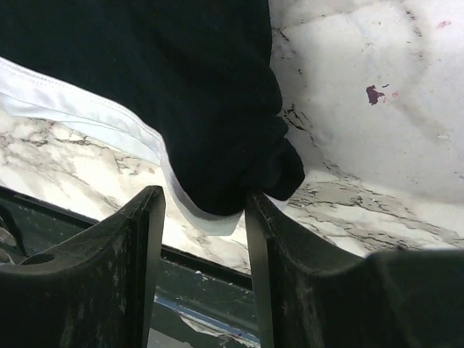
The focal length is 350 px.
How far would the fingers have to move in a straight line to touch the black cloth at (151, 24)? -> The fingertips are 72 millimetres from the black cloth at (151, 24).
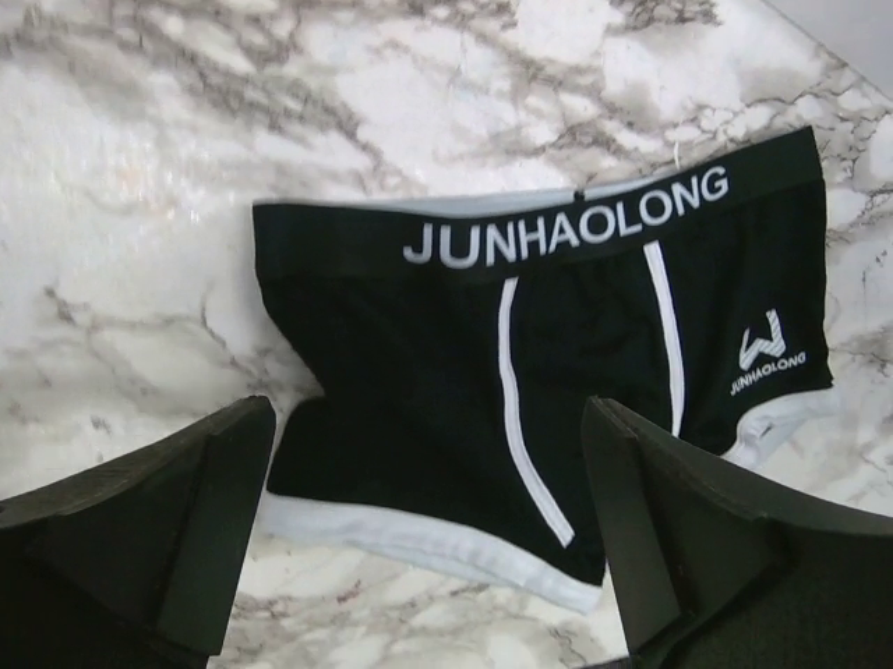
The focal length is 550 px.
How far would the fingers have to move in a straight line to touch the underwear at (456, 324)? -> The fingertips are 104 millimetres from the underwear.
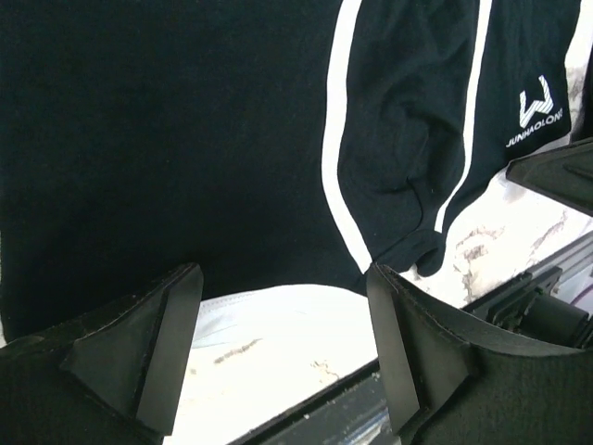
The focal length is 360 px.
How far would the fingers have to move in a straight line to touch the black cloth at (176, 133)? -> The fingertips are 67 millimetres from the black cloth at (176, 133).
